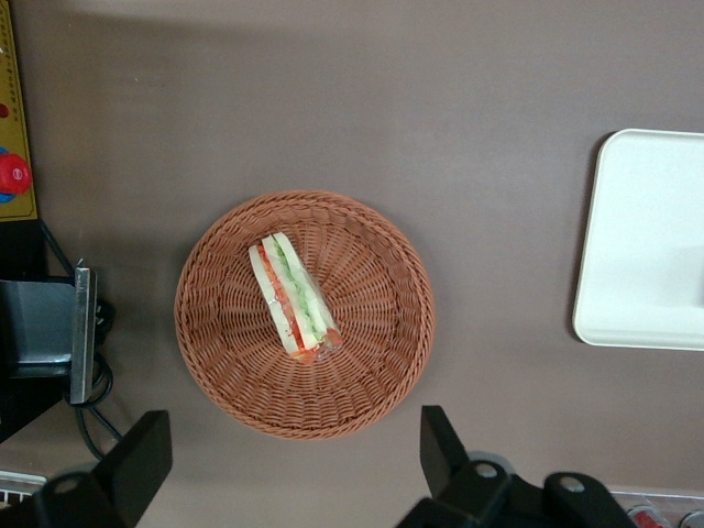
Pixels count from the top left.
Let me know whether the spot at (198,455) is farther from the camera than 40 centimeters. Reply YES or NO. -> YES
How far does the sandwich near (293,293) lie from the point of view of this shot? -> 43.6 centimeters
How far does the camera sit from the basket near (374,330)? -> 53.0 centimeters
